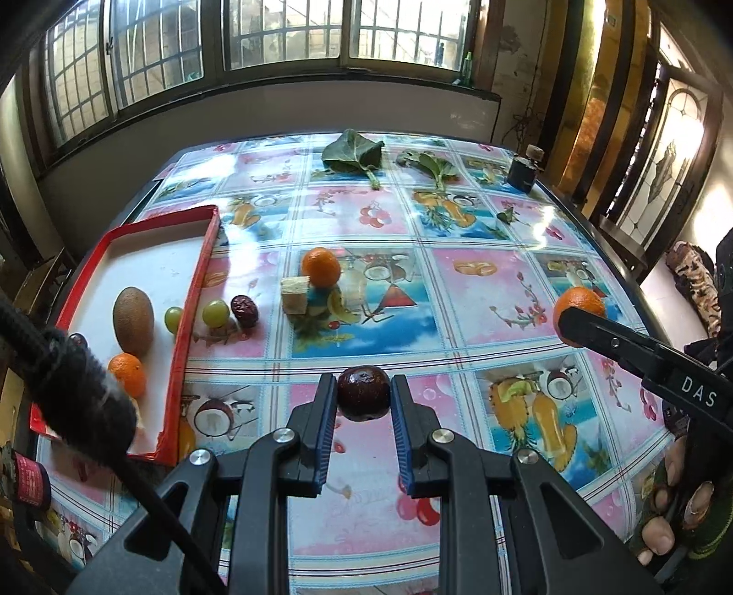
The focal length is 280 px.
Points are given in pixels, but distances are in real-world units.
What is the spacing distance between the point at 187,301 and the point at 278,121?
1.153 metres

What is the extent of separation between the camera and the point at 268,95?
0.885 meters

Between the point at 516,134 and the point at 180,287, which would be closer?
the point at 180,287

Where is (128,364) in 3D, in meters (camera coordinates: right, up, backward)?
(-0.176, -0.041, -0.154)

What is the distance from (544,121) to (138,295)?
5.373 ft

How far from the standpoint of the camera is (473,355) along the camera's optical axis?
21.6 cm

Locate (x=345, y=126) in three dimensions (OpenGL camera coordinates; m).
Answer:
(-0.082, 0.811, -1.060)

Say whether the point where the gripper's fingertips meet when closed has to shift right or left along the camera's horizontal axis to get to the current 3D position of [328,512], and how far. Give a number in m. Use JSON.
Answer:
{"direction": "left", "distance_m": 0.021}

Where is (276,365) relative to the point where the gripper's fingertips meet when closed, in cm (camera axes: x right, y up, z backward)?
(-6.5, -0.8, -7.2)

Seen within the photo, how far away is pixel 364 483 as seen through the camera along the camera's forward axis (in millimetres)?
153

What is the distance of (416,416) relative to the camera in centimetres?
8.9

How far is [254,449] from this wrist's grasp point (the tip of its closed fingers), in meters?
0.069

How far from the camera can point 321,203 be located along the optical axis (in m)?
0.342

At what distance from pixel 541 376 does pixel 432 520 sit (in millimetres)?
149

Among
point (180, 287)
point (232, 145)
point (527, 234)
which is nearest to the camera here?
point (180, 287)

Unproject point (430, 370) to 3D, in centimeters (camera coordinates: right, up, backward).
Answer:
(5.1, -4.6, -20.7)

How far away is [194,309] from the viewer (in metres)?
0.218

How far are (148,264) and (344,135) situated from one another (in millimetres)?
401

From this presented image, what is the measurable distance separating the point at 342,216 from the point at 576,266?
32.1 cm

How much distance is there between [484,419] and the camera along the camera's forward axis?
0.595 feet

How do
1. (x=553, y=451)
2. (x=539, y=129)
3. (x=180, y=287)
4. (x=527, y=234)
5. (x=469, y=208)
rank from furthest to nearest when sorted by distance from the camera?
(x=539, y=129)
(x=469, y=208)
(x=527, y=234)
(x=180, y=287)
(x=553, y=451)

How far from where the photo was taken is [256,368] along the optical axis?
0.656 feet

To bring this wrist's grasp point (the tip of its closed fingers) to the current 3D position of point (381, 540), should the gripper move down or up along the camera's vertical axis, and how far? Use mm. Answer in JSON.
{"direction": "down", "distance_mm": 105}

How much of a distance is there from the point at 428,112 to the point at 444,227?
42.91 inches

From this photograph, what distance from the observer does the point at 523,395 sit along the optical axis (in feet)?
0.634

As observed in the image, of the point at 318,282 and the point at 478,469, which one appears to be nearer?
the point at 478,469
